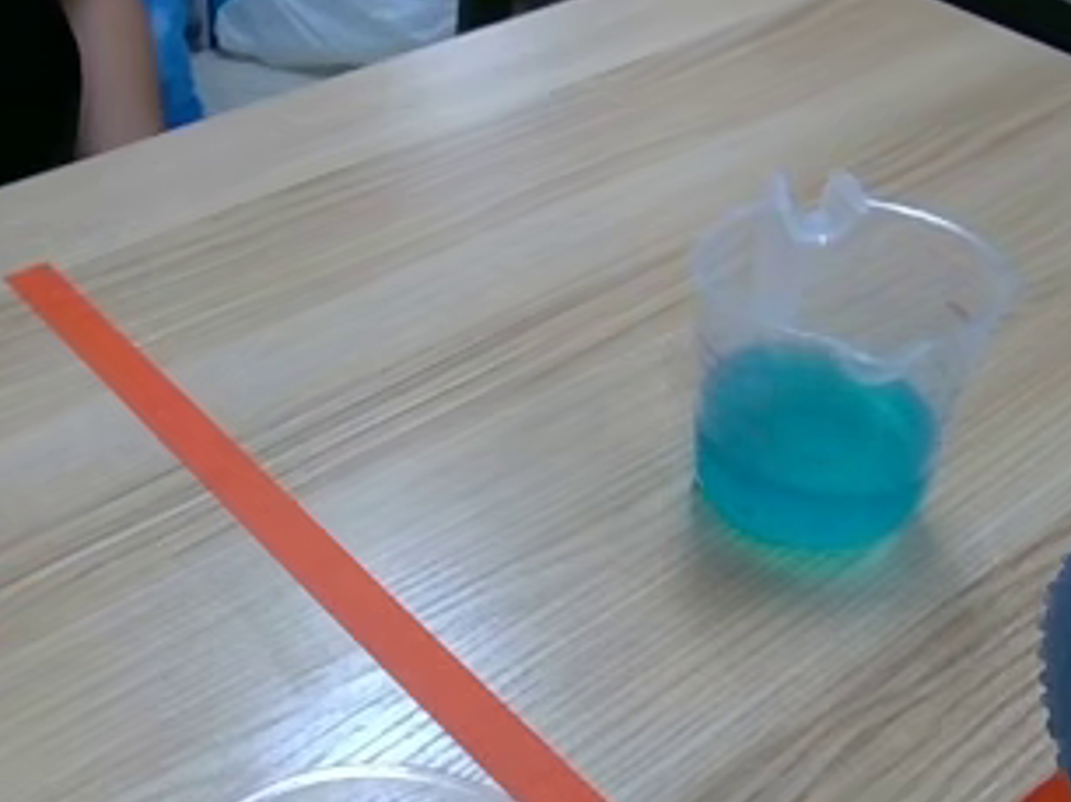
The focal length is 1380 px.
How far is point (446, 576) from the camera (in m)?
0.436
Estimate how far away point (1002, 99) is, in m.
0.670
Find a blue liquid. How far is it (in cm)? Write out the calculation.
Position in the image: (813, 457)
Edges: (699, 424), (924, 474)
Apparent size = √((924 − 699)² + (474 − 424)²) = 230 px
Actual size ≈ 7.0 cm
Depth = focal length × actual size / apparent size = 1380 × 7.0 / 230 = 42.0 cm
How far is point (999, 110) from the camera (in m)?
0.664
